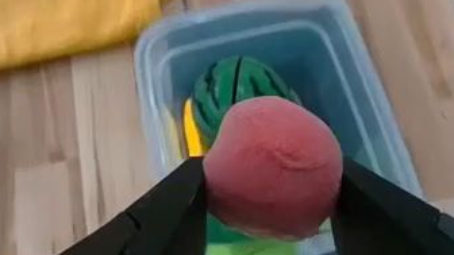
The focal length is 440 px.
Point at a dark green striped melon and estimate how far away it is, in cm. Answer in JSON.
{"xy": [237, 80], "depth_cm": 25.4}
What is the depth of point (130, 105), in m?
0.316
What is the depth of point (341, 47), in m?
0.251
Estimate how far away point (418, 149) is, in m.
0.317
